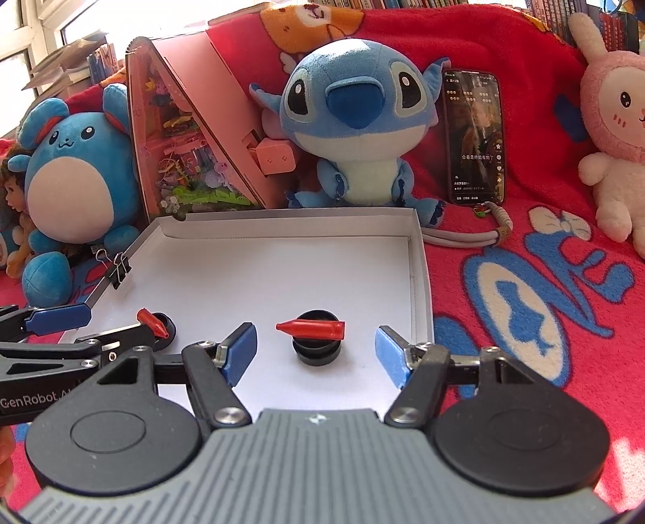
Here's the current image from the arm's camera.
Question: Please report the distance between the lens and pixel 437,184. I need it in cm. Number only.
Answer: 33.1

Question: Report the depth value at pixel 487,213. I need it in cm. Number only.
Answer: 30.0

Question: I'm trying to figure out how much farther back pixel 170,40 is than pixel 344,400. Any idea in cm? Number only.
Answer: 3.3

